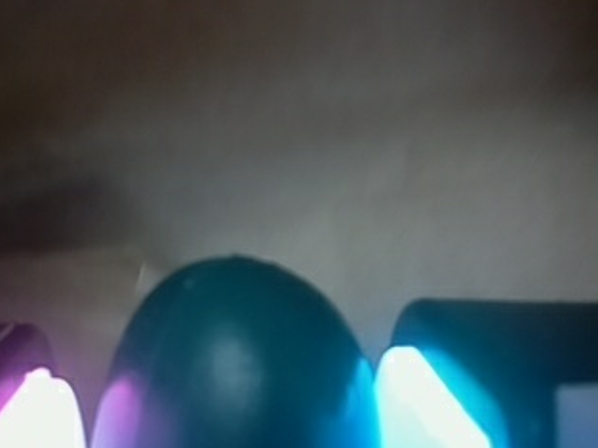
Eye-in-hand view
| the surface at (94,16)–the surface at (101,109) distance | 2.2 centimeters |
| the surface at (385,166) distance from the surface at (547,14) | 5.1 centimeters |
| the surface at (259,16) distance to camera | 14.3 centimeters |
